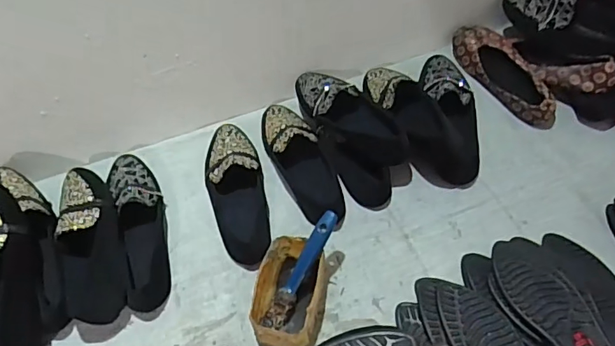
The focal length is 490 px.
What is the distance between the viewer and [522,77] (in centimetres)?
77.2

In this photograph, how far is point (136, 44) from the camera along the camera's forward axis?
67.8 centimetres

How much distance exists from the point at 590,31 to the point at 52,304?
878 millimetres

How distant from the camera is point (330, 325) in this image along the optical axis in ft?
2.028

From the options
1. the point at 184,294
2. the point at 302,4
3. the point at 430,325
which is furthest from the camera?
the point at 302,4

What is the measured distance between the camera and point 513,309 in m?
0.584

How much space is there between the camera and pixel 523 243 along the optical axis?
0.637 m

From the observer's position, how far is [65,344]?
619 millimetres

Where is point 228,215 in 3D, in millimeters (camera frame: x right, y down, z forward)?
(-112, 61, 703)

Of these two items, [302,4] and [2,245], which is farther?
[302,4]

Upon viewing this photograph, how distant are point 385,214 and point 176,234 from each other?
0.989 feet

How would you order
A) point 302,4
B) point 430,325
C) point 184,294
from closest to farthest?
point 430,325, point 184,294, point 302,4

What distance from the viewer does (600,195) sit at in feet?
2.299

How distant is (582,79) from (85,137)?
0.764 metres

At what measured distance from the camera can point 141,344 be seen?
0.617m

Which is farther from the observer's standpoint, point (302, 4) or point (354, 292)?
point (302, 4)

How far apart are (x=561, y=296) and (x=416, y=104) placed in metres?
0.327

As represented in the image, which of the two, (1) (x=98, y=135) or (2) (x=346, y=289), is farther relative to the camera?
(1) (x=98, y=135)

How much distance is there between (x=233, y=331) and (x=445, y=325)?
0.855 ft

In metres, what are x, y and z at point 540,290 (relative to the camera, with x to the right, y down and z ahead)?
(0.273, 0.139, 0.579)

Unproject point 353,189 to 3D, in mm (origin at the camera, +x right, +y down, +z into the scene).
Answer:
(67, 24, 726)

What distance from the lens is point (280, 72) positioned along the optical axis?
31.20 inches

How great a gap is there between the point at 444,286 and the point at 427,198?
13.8cm
